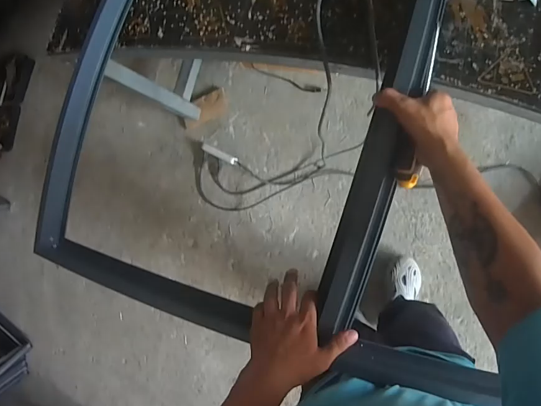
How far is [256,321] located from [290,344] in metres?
0.06

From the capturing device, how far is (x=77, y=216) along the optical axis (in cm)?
160.6

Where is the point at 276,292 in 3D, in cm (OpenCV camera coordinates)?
(0.7, 11.6, 48.9)

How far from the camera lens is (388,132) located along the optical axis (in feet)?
1.51

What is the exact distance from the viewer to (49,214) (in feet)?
2.01

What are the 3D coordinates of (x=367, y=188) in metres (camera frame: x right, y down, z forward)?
(0.118, -0.019, 0.459)

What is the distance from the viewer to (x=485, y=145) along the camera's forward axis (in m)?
1.12

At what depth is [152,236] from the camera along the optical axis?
4.923ft

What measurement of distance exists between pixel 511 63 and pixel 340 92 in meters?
0.86

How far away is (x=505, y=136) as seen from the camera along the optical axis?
109.3cm

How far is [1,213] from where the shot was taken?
173.9cm

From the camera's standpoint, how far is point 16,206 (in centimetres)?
171.3

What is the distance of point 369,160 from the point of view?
0.47 meters

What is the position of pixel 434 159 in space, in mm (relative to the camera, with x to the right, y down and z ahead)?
(179, -50, 393)

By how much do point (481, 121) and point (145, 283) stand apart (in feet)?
3.73

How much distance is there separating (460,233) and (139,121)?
1440mm
